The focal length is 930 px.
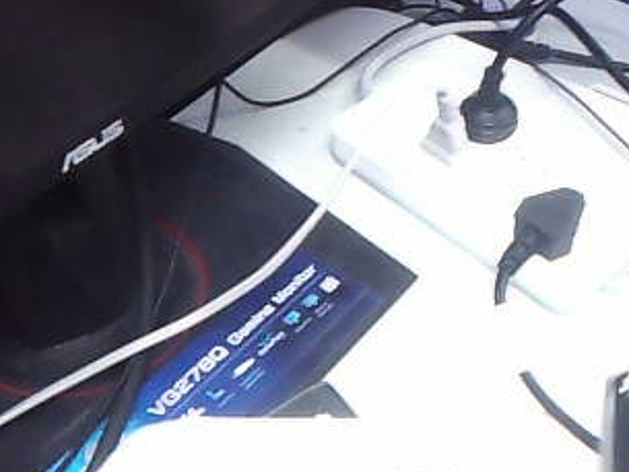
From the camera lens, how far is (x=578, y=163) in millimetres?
509

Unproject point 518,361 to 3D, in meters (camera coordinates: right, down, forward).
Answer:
(0.102, 0.063, 0.459)

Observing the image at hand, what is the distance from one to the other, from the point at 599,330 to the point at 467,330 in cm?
6.9

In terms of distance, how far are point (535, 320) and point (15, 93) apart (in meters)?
0.27

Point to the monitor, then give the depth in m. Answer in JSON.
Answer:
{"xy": [36, 13], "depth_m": 0.323}

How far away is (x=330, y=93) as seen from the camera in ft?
2.00

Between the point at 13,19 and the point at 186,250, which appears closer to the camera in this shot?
the point at 13,19

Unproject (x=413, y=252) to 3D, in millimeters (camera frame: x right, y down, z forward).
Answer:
(54, 9, 510)

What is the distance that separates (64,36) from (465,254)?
25.0cm

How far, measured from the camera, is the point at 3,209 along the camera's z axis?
351 mm

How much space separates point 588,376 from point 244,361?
16.9cm

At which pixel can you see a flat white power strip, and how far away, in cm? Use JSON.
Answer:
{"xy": [487, 190], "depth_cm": 50.1}

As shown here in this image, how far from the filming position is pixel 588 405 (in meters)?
0.44

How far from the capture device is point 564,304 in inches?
18.10

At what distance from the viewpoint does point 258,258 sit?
49.9 centimetres

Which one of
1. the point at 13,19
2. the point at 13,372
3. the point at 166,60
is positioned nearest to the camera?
the point at 13,19

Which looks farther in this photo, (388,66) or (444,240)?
(388,66)

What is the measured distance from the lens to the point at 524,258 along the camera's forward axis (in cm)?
45.5

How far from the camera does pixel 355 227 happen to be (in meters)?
0.52
